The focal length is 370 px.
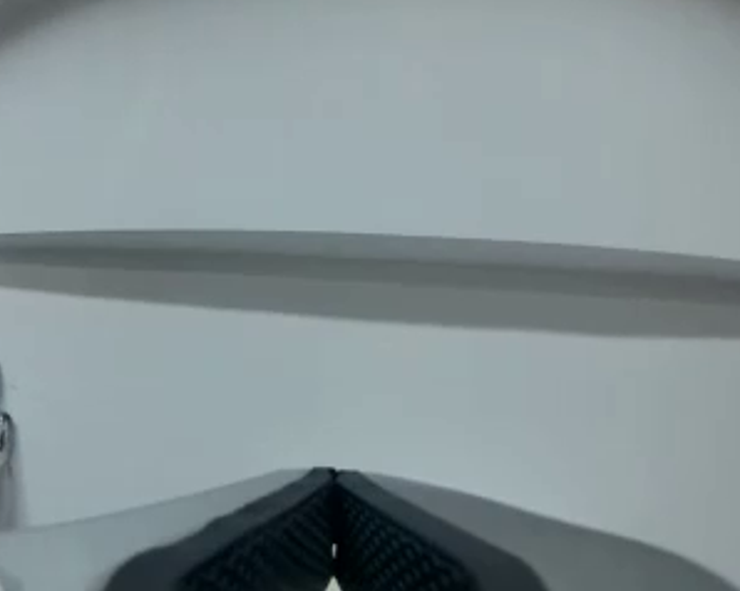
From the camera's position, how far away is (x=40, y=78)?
40.70 inches

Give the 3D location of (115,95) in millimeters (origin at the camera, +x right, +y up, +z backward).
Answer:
(-763, 614, -909)

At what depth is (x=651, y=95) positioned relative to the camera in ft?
2.32

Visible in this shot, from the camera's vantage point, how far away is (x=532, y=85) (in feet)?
2.43

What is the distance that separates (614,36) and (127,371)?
1515 millimetres

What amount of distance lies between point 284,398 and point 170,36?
1158mm

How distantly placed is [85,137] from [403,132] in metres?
0.92

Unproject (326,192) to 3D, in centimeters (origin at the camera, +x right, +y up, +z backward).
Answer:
(-8.3, 20.3, -71.8)

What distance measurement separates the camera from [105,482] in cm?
76.8

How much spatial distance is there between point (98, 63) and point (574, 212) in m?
1.50

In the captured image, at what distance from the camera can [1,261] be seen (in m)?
0.98

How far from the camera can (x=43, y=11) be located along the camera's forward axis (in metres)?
1.24

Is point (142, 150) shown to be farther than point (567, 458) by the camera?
Yes

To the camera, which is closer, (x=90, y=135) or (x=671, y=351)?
(x=671, y=351)

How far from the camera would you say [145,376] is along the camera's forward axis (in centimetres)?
82.3

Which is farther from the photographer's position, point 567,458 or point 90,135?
point 90,135

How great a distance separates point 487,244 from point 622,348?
0.38 meters

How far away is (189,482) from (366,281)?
0.62 m

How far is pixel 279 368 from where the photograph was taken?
2.608ft

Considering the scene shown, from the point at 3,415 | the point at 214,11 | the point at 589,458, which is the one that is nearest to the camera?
the point at 589,458

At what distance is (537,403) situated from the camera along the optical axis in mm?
719

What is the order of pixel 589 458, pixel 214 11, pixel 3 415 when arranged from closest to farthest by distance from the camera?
pixel 589 458 → pixel 3 415 → pixel 214 11

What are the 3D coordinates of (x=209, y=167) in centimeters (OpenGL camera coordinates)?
(-35.8, 29.1, -77.5)
